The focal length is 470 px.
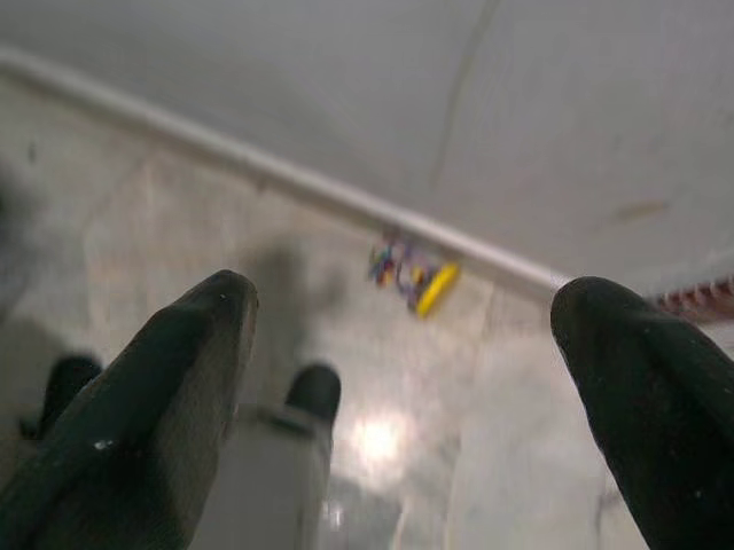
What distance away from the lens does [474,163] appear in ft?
1.42

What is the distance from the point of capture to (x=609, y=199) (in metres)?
0.40

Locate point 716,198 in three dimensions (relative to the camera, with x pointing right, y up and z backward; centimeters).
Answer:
(26.5, 5.4, -35.1)

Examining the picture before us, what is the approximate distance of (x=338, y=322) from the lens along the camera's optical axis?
0.66 metres

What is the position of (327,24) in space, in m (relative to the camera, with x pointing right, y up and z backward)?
(-0.028, 0.178, -0.337)

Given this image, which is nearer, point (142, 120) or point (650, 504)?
point (650, 504)

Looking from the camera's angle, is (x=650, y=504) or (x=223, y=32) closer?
(x=650, y=504)

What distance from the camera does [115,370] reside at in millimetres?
64

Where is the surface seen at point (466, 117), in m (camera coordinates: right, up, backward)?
(0.080, 0.123, -0.375)

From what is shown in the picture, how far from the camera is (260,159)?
0.61 meters

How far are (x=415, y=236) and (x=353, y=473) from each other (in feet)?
1.07

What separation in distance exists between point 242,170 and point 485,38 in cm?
43.9

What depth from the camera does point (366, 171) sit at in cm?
53.1

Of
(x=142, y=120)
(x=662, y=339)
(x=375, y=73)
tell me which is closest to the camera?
(x=662, y=339)

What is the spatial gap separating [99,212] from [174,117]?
0.627 ft

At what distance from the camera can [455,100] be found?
0.36 metres

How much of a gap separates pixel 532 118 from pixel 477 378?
0.41m

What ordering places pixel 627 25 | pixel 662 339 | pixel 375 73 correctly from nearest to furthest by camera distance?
pixel 662 339
pixel 627 25
pixel 375 73

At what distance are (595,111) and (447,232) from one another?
0.970ft

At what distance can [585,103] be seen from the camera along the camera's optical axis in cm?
31.2

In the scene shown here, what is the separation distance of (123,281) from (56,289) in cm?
9.0

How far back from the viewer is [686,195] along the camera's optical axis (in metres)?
0.36

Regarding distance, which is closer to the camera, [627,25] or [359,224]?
[627,25]
